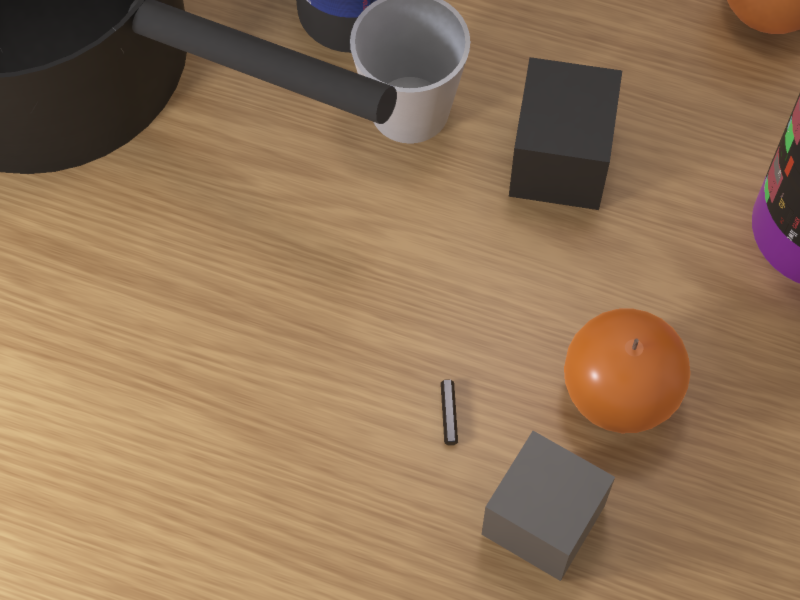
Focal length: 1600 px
Compute the depth difference, the cup at (413,60) minus the cube at (546,505). Measure in cm. Return JSON.
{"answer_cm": 16.0}
From the camera, how far is the block at (565,133)? Measure in cm. Return JSON.
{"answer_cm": 95.8}
What depth would a depth sensor at the camera report for the spot at pixel (320,35)? Measure in cm. Return JSON.
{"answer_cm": 104.7}
What's the 3D distance the cube at (546,505) to the block at (565,133)? Measure in cm. Return JSON.
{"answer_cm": 23.0}
What distance is the spot at pixel (497,177) from the camera at? Measure in cm. Return JSON.
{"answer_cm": 101.4}
